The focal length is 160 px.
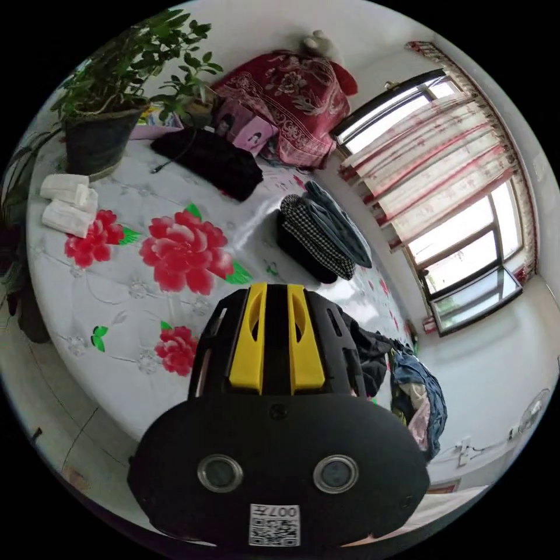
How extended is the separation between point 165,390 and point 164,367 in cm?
4.1

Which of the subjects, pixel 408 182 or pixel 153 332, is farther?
pixel 408 182

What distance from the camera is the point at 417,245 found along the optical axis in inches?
75.87

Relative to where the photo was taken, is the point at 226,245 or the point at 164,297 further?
the point at 226,245

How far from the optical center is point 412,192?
1357 millimetres

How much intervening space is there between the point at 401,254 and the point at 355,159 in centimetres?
133.8

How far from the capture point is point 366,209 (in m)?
1.744

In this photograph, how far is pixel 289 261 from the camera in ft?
2.039

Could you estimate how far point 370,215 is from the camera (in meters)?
1.767

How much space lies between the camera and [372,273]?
5.150 feet

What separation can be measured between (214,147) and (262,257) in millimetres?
508

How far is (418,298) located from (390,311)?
1.068 metres

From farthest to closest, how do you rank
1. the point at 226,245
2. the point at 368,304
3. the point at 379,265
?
the point at 379,265
the point at 368,304
the point at 226,245

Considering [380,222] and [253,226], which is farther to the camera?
[380,222]

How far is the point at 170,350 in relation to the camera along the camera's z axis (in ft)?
0.808

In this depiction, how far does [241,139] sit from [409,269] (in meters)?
2.438

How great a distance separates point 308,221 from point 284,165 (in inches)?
37.23

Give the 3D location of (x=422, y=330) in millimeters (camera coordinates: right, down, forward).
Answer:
(2503, 817, 2220)

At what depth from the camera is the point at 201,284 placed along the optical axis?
1.137 feet

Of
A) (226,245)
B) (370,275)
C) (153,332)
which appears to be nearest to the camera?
(153,332)

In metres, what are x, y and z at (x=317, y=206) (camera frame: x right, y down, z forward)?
(0.115, -0.252, 0.493)

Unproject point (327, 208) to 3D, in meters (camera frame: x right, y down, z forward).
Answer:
(0.159, -0.266, 0.529)

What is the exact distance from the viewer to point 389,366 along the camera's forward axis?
96.9cm
